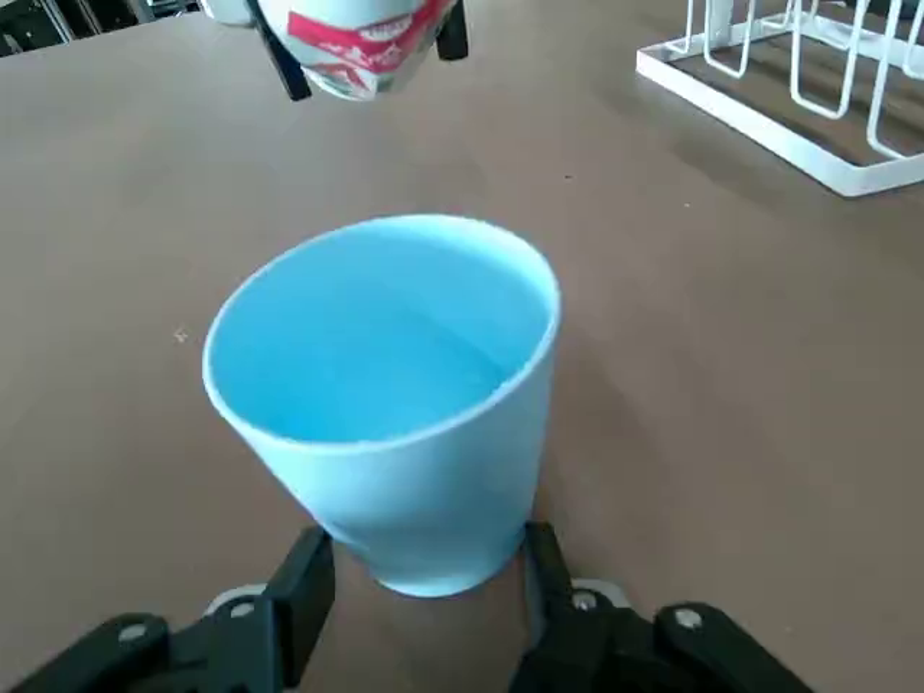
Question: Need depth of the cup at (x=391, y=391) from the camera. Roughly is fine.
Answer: about 6 in

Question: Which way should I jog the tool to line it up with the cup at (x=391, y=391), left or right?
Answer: left

